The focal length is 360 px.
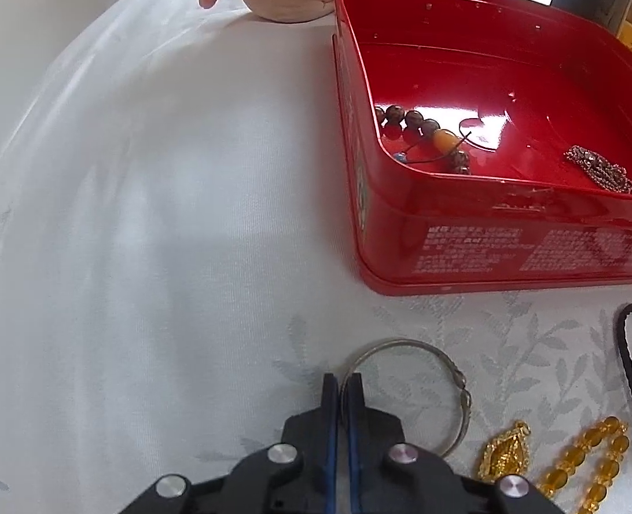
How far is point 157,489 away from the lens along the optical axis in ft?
0.20

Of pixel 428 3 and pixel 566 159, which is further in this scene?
pixel 428 3

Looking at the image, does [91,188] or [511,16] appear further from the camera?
[511,16]

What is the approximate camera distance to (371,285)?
140mm

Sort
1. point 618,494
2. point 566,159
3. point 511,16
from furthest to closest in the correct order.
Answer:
1. point 511,16
2. point 566,159
3. point 618,494

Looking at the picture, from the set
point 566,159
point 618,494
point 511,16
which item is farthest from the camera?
point 511,16

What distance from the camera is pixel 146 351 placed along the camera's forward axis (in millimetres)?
133

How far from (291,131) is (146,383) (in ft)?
0.49

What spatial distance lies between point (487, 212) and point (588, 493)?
0.407 ft

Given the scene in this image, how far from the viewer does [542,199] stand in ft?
0.28

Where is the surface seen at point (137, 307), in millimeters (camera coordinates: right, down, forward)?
(-80, 20, 144)

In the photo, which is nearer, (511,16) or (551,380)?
(551,380)

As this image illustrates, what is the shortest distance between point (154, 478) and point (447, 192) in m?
0.14

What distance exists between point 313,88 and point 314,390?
0.19 meters

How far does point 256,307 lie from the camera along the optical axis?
14.1 cm

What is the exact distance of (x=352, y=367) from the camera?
126mm

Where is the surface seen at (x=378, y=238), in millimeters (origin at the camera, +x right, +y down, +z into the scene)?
(20, -6, 113)

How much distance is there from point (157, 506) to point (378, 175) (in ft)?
0.32

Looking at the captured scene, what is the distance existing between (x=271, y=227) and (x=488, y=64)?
23.8 cm

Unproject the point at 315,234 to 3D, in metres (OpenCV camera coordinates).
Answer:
(0.000, -0.010, 0.157)

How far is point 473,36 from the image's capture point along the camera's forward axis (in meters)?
0.24

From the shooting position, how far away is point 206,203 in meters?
0.17

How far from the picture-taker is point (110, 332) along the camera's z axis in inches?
5.45
